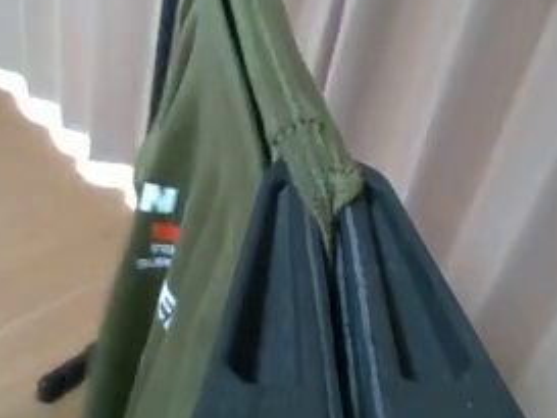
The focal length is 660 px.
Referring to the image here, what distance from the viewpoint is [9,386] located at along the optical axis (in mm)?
1094

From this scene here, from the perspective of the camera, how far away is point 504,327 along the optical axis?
1.053 metres

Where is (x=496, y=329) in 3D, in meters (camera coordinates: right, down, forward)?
(0.352, 0.195, 1.063)

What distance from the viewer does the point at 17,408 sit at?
106.2cm

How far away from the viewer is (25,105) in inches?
63.35

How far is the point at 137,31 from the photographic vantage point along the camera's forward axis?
48.95 inches

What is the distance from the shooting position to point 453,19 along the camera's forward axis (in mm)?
894

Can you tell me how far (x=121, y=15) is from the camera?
124.3 cm

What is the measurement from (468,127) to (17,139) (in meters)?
1.133

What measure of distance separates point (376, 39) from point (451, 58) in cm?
10.7

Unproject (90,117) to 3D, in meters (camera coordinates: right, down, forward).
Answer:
(-0.414, -0.202, 1.454)

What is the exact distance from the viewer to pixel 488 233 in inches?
39.58

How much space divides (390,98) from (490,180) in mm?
188

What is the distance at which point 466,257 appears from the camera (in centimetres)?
104.5

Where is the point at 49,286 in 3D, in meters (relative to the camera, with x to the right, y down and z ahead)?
(-0.439, 0.150, 1.265)
